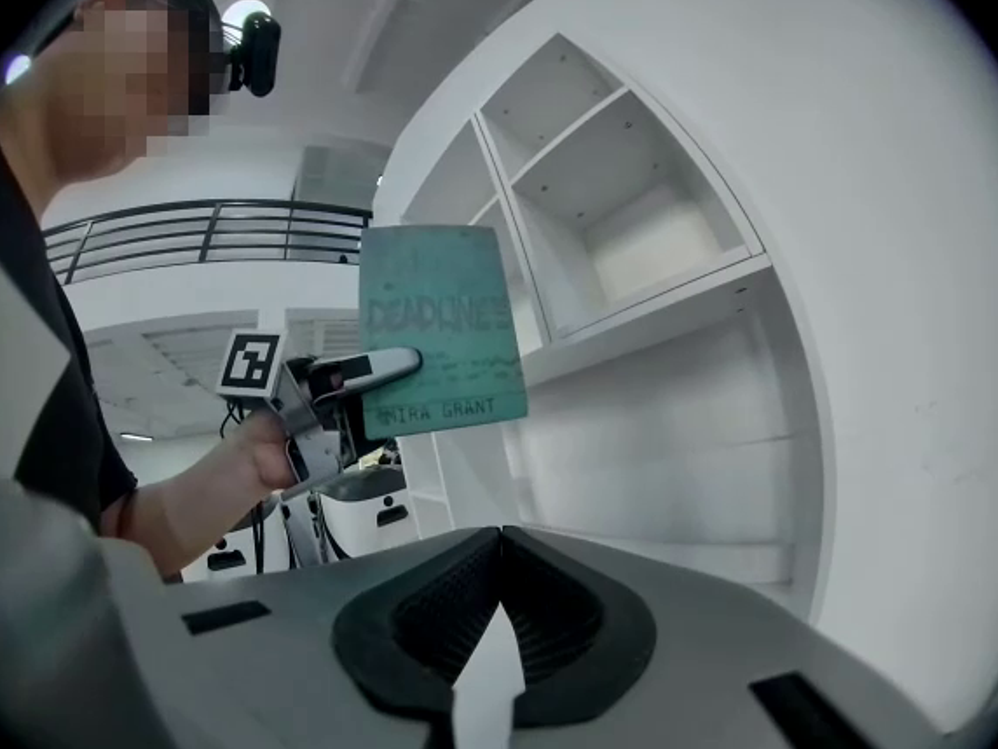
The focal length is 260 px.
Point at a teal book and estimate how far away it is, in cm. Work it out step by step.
Pixel: (435, 295)
Opposite edges: (359, 334), (512, 322)
Size in the image = √((512 - 359)² + (334 - 322)²) = 153 px
Actual size ≈ 16.5 cm
Depth = focal length · actual size / size in the image = 260 · 16.5 / 153 = 28.0 cm
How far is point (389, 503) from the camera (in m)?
1.199
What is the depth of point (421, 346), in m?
0.261
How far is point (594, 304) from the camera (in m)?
0.491
